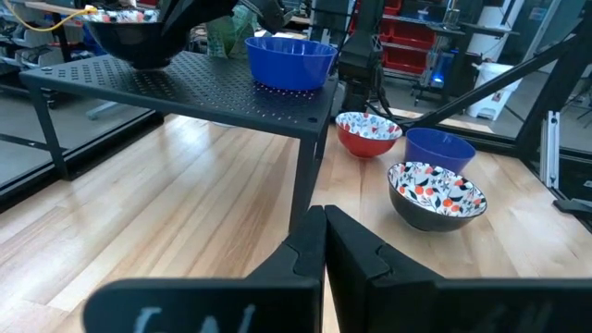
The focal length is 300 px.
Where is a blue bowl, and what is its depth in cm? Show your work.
Location: (290, 61)
Endpoints: (249, 60), (329, 67)
Size in the image = √((329 - 249)² + (67 - 60)²) = 80 px
Physical size ≈ 9.9 cm
Distance from the camera = focal length × physical size / size in the image = 300 × 9.9 / 80 = 37.1 cm
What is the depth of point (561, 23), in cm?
331.9
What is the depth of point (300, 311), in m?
0.035
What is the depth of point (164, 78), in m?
0.357
